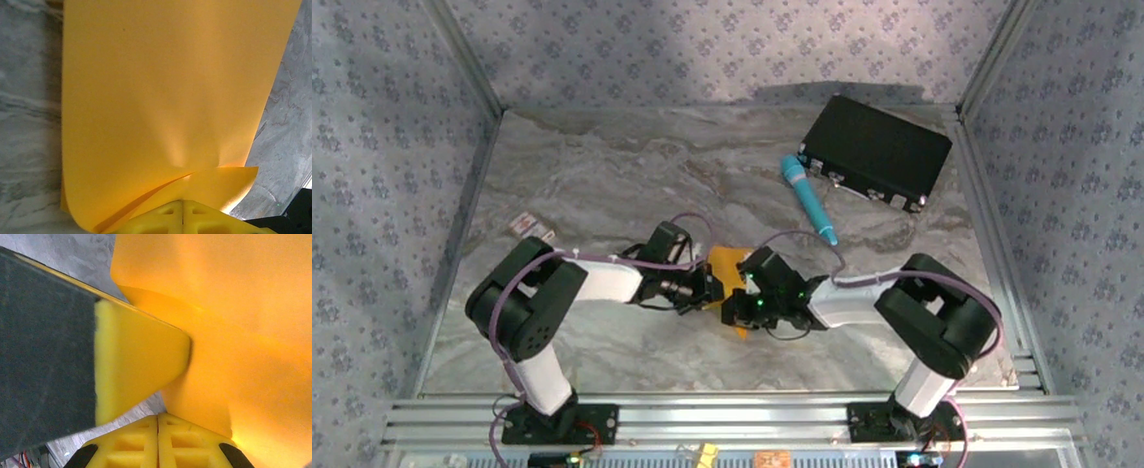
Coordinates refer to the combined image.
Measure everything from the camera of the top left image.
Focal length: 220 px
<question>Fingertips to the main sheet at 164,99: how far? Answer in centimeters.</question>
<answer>About 5.3 centimeters.</answer>
